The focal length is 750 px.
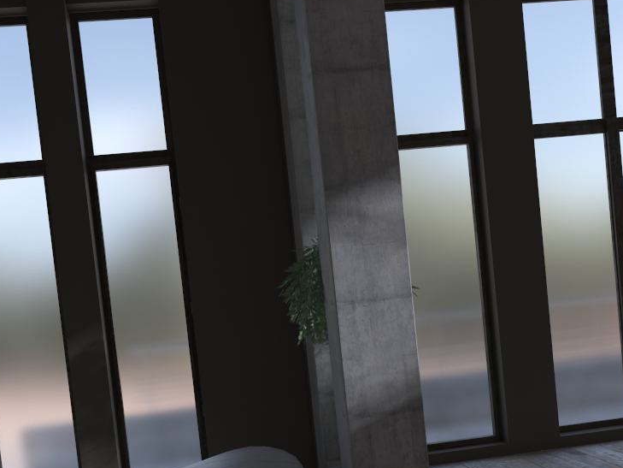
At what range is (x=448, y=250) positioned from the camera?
7149mm

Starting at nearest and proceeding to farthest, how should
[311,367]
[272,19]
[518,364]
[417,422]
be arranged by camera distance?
[417,422]
[311,367]
[272,19]
[518,364]

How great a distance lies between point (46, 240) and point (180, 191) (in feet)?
4.12

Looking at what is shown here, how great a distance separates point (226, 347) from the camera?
6238 millimetres

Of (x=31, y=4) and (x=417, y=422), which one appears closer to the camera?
(x=417, y=422)

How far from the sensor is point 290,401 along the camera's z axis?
20.6ft

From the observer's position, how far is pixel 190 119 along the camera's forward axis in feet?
20.9

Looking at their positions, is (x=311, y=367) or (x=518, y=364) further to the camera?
(x=518, y=364)

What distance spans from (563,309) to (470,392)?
1.22 metres

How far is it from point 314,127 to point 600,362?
414 centimetres

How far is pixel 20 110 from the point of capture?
6477 mm

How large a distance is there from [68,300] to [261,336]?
63.5 inches

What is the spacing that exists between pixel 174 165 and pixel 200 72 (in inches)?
31.7

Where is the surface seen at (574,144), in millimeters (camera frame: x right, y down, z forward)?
(2518, -842, 7438)

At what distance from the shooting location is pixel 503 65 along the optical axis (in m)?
7.18

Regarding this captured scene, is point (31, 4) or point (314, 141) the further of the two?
point (31, 4)

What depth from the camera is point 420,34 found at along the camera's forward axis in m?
7.29

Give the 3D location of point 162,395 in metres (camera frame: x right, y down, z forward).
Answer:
(-1.31, 1.41, 6.43)

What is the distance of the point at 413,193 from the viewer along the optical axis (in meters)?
7.15

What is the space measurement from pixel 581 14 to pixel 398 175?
379cm

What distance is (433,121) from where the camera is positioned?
7.24 m

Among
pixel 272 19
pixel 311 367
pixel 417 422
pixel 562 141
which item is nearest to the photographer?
pixel 417 422

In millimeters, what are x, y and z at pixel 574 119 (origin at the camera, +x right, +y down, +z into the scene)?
(2514, -1076, 7460)
